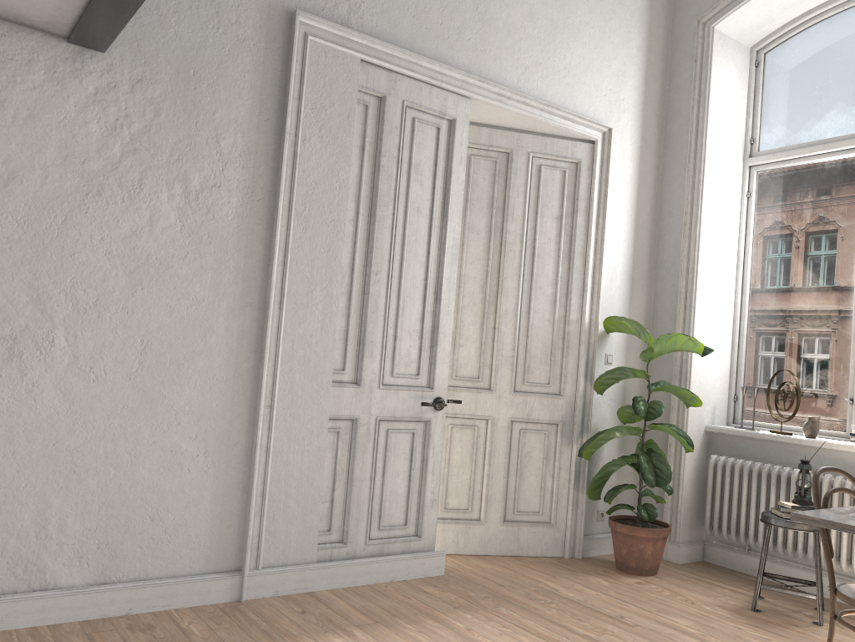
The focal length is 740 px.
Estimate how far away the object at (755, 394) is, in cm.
502.9
